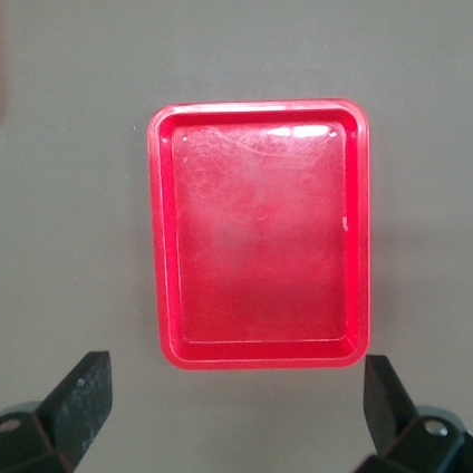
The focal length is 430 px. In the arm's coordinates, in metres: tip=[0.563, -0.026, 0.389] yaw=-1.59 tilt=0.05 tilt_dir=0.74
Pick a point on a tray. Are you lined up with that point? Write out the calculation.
Tray: pixel (259, 234)
Where the gripper would land: (269, 227)
Error right in the image ~ -0.013 m
Error up in the image ~ -0.008 m
Image right, in the arm's axes = (cos(yaw), sin(yaw)) = (cos(-1.59), sin(-1.59)) = (-0.019, -1.000)
Image up, in the arm's axes = (-sin(yaw), cos(yaw)) = (1.000, -0.019)
Move = error right * image right + error up * image up = -0.013 * (-0.019, -1.000) + (-0.008) * (1.000, -0.019) = (-0.008, 0.013) m
Target = tip + move = (0.563, -0.026) + (-0.008, 0.013) = (0.555, -0.013) m
Distance to move = sqrt((-0.008)**2 + 0.013**2) = 0.015 m
Lined up (within 0.02 m)? 0.015 < 0.02, so yes
